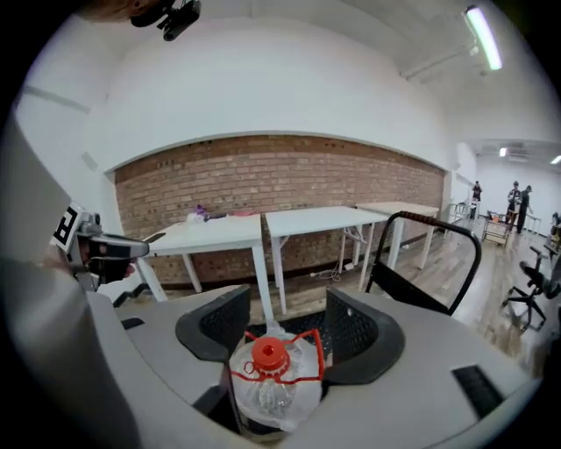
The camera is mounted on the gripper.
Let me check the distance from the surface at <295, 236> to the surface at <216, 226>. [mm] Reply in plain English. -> A string stretched from the surface at <295, 236> to the surface at <216, 226> would measure 753 mm.
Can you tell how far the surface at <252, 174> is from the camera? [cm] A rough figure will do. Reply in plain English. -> Looking through the camera, the surface at <252, 174> is about 108 cm away.
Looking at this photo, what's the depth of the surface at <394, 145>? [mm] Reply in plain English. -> In this image, the depth of the surface at <394, 145> is roughly 1146 mm.
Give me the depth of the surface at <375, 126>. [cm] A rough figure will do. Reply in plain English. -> The distance from the camera to the surface at <375, 126> is 105 cm.
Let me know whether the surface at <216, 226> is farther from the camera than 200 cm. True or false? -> False.
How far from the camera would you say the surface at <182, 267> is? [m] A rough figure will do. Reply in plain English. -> The distance between the lens and the surface at <182, 267> is 1.13 m.
